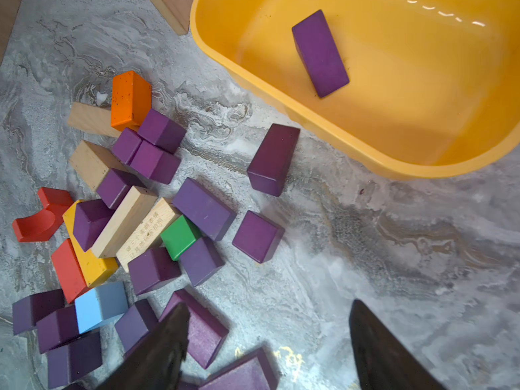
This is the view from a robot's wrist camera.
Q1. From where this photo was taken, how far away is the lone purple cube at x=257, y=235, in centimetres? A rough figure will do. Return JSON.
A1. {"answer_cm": 18}

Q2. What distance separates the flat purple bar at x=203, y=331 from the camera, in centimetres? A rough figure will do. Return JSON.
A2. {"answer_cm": 19}

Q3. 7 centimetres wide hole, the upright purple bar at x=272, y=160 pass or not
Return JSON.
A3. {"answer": true}

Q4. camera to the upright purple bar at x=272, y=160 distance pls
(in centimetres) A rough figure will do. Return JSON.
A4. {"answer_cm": 20}

